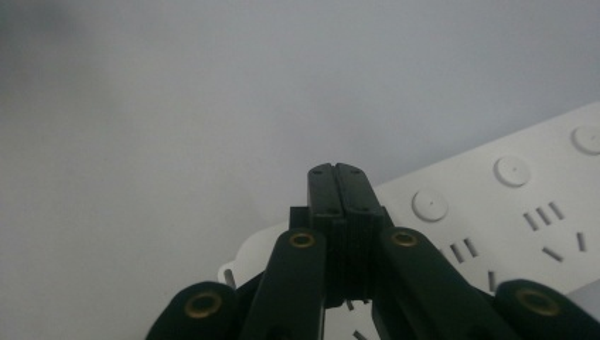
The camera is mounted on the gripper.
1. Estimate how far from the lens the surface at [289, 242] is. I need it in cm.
7
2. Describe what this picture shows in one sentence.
A dark robotic gripper with its fingers closed is positioned over a white power strip with round buttons and sockets, against a plain grey surface.
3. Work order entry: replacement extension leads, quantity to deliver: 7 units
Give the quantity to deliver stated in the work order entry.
7 units
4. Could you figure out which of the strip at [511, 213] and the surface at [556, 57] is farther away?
surface at [556, 57]
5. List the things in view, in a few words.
black gripper, white power strip, grey surface
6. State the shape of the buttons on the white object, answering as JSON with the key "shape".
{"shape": "round"}
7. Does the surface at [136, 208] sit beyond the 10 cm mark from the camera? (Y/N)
Y
